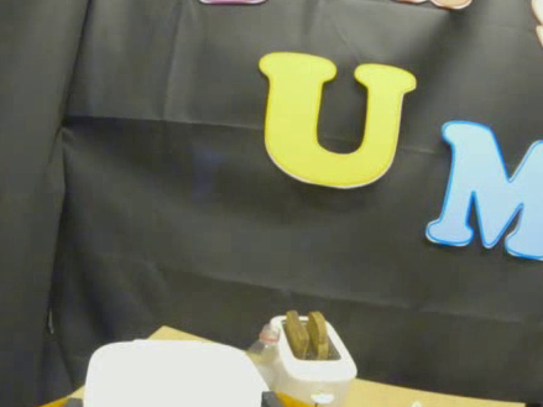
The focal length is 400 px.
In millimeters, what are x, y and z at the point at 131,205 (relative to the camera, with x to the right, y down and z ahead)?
(-361, 5, 978)

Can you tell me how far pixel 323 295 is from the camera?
3.120 feet

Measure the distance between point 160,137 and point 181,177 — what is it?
0.420 feet

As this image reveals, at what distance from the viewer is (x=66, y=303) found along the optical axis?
1.04 metres

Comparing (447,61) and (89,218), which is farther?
(89,218)

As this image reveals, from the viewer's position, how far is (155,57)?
94.4cm

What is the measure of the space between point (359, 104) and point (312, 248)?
1.321ft

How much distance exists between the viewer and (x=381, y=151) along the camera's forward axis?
900 mm

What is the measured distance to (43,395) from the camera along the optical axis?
93.0cm

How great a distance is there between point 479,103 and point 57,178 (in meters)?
1.12

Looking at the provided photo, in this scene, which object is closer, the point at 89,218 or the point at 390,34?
the point at 390,34

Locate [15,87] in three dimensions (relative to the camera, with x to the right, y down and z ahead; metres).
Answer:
(-0.601, -0.343, 0.778)

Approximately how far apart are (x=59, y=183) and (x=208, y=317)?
58.1 cm

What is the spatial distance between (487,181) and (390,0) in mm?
545

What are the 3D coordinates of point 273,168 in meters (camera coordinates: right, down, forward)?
(0.008, -0.093, 0.934)

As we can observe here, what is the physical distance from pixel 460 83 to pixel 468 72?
44 millimetres

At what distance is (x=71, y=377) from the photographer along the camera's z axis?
106.2 cm

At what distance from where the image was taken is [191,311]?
100.0 cm

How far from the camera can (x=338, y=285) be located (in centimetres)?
94.3

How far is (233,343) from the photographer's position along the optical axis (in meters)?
1.00
